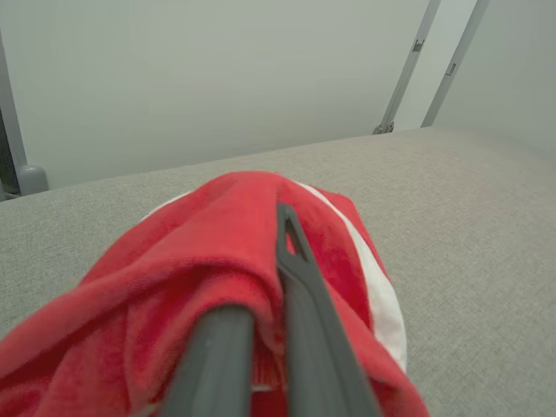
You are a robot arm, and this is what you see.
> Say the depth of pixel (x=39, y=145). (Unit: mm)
486 mm.
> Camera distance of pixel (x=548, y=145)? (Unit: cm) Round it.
81 cm.
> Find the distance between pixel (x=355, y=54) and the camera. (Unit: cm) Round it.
82 cm.
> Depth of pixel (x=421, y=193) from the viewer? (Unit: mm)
387 mm.
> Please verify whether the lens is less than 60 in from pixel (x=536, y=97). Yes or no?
Yes.
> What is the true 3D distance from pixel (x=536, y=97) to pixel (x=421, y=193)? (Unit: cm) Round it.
70 cm.
